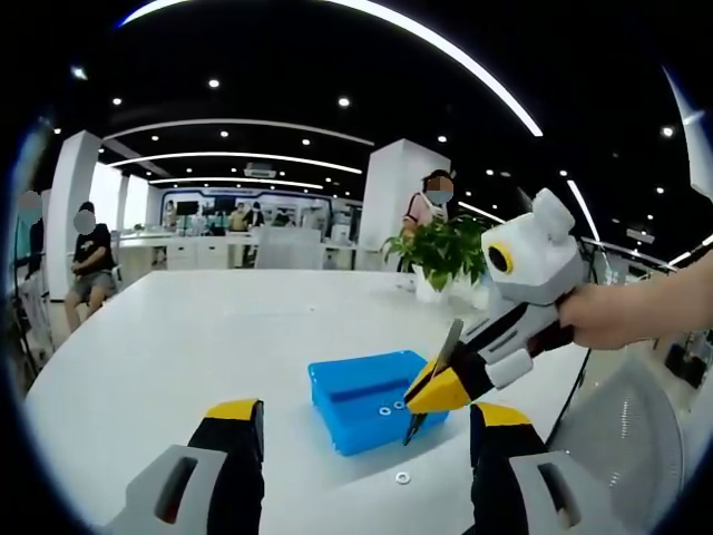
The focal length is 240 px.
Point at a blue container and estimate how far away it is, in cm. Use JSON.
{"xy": [354, 389], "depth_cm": 31.4}
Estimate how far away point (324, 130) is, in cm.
305.3
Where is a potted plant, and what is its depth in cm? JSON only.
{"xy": [443, 251], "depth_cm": 72.5}
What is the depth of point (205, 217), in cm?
388.8
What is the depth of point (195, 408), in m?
0.21
